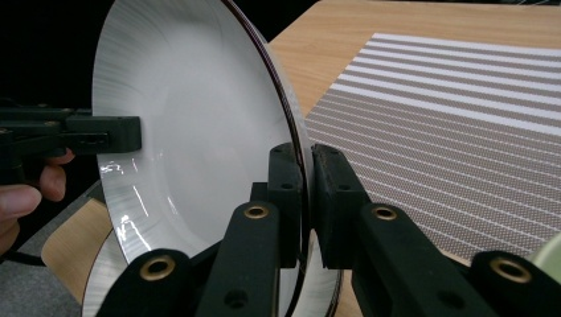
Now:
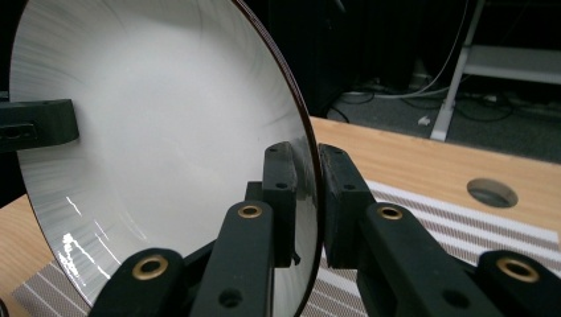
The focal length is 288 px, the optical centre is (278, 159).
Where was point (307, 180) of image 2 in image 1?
on the gripper
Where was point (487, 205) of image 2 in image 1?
out of view
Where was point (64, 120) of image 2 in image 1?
moved
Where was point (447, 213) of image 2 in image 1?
out of view
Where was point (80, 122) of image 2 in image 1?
moved
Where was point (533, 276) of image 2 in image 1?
on the gripper
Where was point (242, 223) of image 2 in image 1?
on the gripper
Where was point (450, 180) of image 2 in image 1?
out of view
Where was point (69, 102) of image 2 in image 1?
moved
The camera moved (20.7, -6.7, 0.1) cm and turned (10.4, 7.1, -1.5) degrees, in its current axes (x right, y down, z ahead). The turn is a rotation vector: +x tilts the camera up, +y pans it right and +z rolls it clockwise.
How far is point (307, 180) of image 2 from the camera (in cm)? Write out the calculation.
Same point in image 1: it moves with the camera, so can't triangulate
Estimated depth ~ 9.4 cm
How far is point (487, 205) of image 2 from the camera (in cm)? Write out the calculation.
Same point in image 1: out of view, so can't triangulate
Estimated depth ~ 31.5 cm
